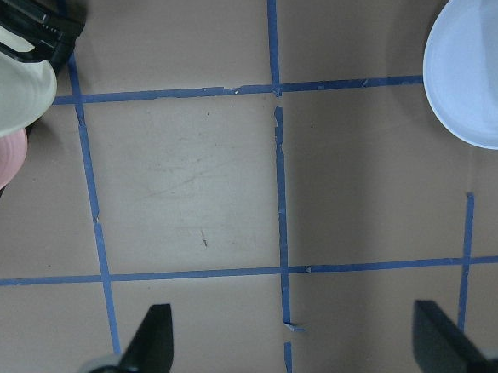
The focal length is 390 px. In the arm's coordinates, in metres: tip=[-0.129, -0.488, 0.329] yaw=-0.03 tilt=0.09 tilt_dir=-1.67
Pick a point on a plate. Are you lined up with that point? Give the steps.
Plate: pixel (472, 51)
Going straight down, the gripper lands at: (271, 162)
Offset right in the picture: about 0.233 m
Offset up in the picture: about 0.128 m
Picture right, in the arm's axes = (cos(yaw), sin(yaw)) = (cos(-0.03), sin(-0.03)) = (1.000, -0.030)
Picture up, in the arm's axes = (-sin(yaw), cos(yaw)) = (0.030, 1.000)
Move = offset right * picture right + offset up * picture up = 0.233 * (1.000, -0.030) + 0.128 * (0.030, 1.000) = (0.237, 0.121) m
New position = tip + move = (-0.129, -0.488) + (0.237, 0.121) = (0.108, -0.367) m
Distance to move = sqrt(0.237^2 + 0.121^2) = 0.266 m
Lined up (within 0.02 m)? 0.266 >= 0.02, so no
